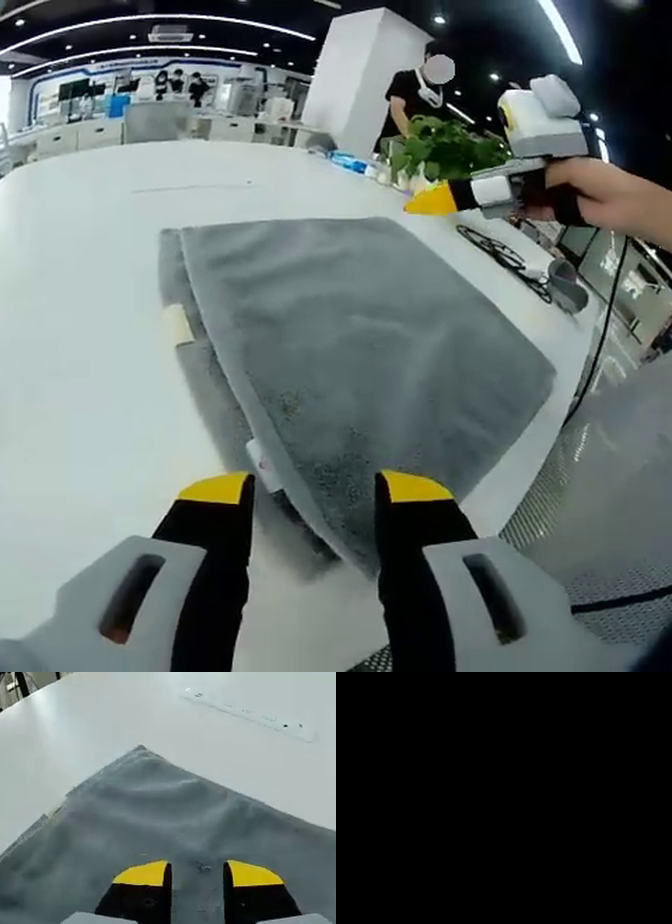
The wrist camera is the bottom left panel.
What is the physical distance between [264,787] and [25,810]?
334mm

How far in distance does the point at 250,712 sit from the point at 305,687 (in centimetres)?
25.4

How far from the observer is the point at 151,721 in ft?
1.31

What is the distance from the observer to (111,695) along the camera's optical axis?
495 millimetres

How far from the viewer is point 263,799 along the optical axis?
26.7 cm

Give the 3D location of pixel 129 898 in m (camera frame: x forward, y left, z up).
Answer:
(0.082, 0.015, -0.040)

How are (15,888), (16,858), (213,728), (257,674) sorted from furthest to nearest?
(257,674), (213,728), (16,858), (15,888)

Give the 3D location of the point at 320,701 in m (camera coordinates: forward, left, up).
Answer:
(0.426, -0.372, 0.225)

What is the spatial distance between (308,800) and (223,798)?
116 mm

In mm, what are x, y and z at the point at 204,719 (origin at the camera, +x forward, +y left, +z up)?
(393, -65, 144)

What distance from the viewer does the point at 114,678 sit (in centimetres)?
56.7

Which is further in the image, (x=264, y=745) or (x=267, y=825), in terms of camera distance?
(x=264, y=745)

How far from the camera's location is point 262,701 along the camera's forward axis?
16.80 inches

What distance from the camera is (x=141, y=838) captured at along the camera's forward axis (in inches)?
9.71

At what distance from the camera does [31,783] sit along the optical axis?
0.32 metres

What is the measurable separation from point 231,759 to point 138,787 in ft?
0.46

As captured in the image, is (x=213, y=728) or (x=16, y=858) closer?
(x=16, y=858)

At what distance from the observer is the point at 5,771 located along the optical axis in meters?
0.34

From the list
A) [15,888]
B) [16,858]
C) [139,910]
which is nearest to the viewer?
[139,910]

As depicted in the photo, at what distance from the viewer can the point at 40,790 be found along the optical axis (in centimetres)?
30.7

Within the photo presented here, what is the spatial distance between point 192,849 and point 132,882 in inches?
5.73
